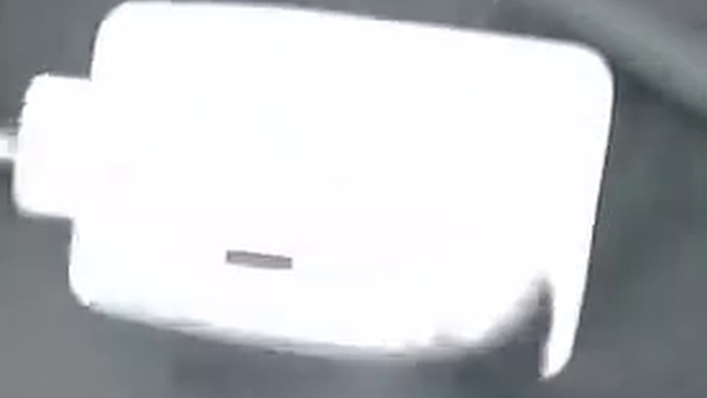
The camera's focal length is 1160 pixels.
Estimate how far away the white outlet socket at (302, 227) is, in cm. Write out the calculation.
Real size: about 3.4 cm
Edges: (288, 347), (327, 15)
Size in pixels = sqrt((327 - 288)^2 + (347 - 15)^2) = 334 px
Depth = focal length * real size / size in pixels = 1160 * 3.4 / 334 = 11.8 cm
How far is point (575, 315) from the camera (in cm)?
12.5
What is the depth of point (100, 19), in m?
0.125
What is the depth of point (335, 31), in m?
0.116
